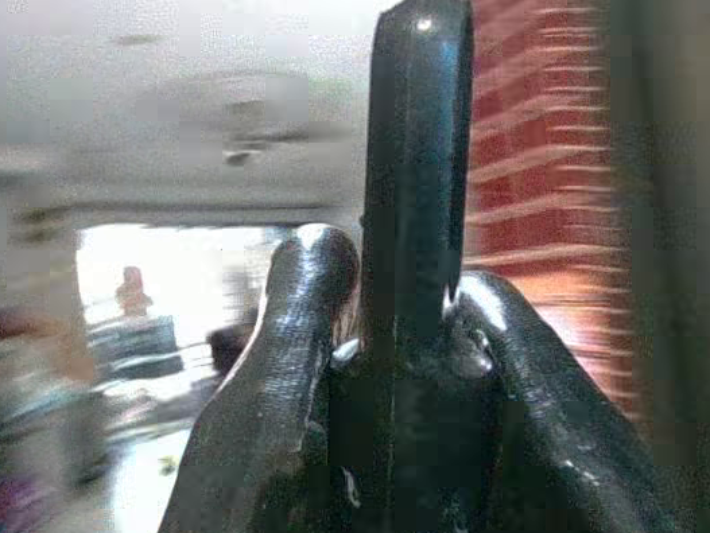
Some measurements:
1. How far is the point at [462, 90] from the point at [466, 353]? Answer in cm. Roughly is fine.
About 3 cm.
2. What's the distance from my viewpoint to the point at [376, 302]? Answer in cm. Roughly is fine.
About 7 cm.
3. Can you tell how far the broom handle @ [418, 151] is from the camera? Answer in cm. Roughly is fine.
Close to 6 cm.
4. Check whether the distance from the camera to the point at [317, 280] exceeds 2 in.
Yes.
